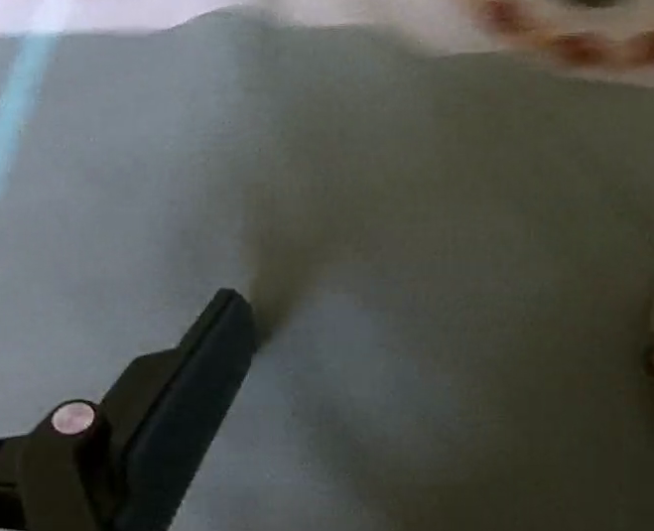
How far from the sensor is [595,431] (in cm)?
10.8

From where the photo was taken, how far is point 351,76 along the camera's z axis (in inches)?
5.42

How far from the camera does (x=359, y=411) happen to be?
4.78 inches

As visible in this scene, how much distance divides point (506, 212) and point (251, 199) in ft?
0.185

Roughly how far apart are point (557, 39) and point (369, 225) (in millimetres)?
61

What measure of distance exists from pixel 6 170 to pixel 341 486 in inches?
4.92

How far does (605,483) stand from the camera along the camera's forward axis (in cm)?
10.5

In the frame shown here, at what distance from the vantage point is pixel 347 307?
0.126m

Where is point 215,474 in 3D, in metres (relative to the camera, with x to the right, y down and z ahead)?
(-0.025, 0.046, 0.126)

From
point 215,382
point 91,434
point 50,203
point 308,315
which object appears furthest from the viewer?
point 50,203

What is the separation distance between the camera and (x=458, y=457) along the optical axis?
0.375ft

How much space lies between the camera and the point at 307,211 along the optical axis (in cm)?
13.3

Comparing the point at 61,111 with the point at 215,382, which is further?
the point at 61,111

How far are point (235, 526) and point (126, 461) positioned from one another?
53mm

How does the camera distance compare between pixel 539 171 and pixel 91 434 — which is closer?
pixel 91 434

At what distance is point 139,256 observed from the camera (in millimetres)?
142

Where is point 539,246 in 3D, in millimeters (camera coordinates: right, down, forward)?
(43, -3, 118)

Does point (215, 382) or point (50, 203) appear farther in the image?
point (50, 203)

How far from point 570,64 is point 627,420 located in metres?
0.080

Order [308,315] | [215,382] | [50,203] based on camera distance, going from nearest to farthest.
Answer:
1. [215,382]
2. [308,315]
3. [50,203]

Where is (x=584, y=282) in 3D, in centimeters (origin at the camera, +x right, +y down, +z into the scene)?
(5.1, 0.5, 11.5)

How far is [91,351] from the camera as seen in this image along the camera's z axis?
0.140 m

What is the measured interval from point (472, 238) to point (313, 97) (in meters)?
0.050
